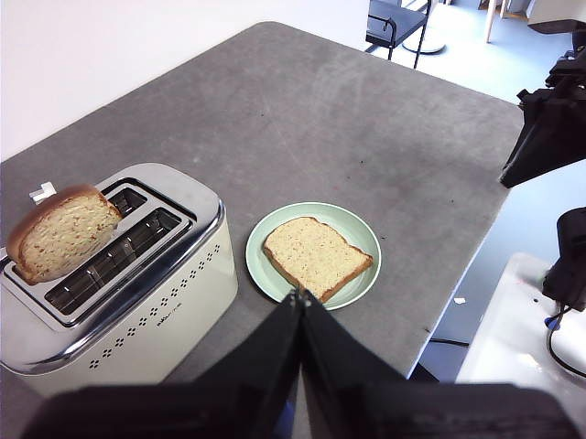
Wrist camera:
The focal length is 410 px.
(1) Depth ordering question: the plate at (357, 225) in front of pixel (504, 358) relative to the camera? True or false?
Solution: false
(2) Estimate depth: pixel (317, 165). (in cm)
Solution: 78.6 cm
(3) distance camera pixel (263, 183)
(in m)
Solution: 0.754 m
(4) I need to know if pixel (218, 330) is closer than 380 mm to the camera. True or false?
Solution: false
